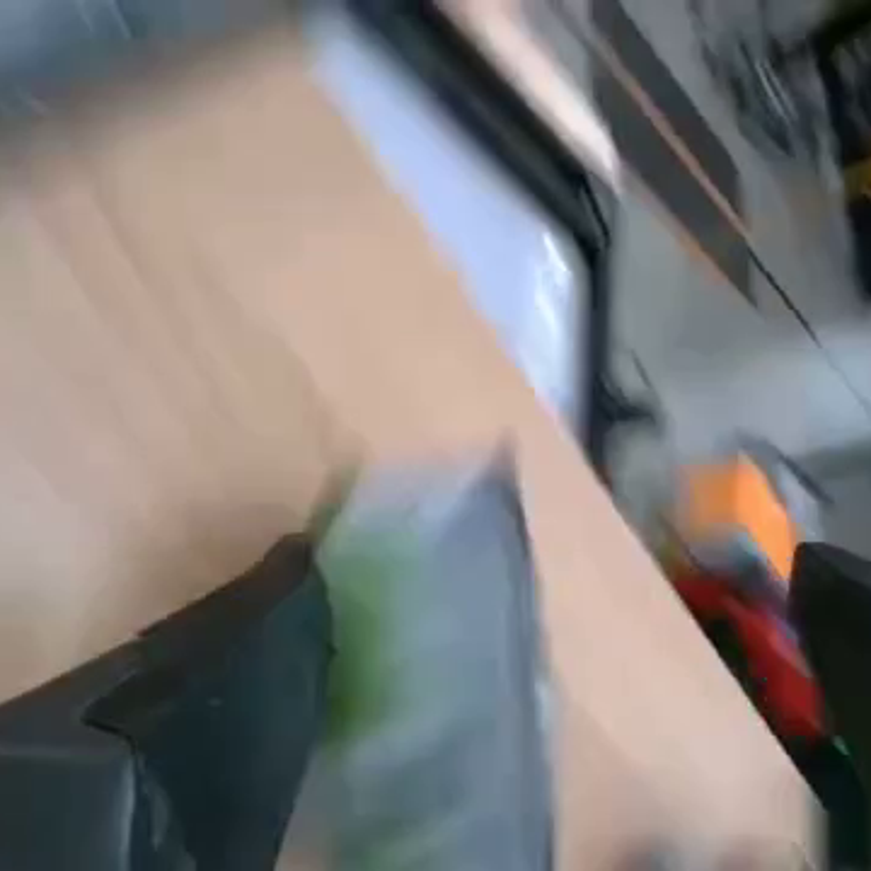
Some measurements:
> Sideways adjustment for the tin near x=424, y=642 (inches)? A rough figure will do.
Approximately 1 in to the left.
